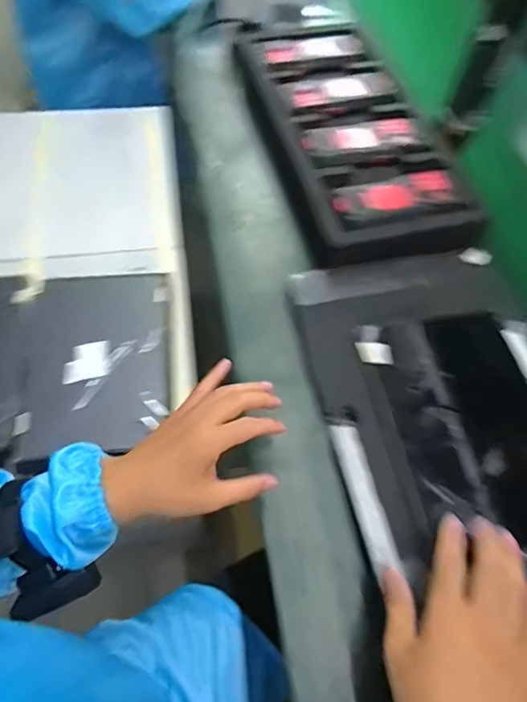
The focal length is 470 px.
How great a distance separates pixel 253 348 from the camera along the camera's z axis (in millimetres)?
586

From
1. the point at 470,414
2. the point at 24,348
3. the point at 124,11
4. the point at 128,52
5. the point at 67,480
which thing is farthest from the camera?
the point at 128,52

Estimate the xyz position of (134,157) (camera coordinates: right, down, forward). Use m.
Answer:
(-0.257, -0.387, 0.946)

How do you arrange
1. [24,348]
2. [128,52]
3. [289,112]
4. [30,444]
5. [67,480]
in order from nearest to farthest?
[67,480]
[30,444]
[24,348]
[289,112]
[128,52]

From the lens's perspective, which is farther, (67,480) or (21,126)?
(21,126)

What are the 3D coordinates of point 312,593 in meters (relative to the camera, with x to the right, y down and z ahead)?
(0.044, 0.216, 0.422)

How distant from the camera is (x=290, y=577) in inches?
17.11

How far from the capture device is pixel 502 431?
741 mm

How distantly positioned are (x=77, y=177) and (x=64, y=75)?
0.43 m

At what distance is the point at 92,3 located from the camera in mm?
1038

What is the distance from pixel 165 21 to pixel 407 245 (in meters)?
0.74

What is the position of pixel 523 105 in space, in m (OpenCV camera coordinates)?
(0.384, -0.363, 0.701)

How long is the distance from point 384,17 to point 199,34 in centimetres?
119.6

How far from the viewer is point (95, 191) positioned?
37.62 inches

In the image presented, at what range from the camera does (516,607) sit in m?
0.34

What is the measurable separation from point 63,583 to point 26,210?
790 mm

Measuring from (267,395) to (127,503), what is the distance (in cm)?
15.7

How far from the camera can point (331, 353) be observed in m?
0.54

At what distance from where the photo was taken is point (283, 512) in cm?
46.4

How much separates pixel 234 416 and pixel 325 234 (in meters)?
0.27

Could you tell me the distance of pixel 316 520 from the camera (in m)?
0.45

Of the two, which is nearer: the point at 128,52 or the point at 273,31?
the point at 273,31

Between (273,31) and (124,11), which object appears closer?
(273,31)
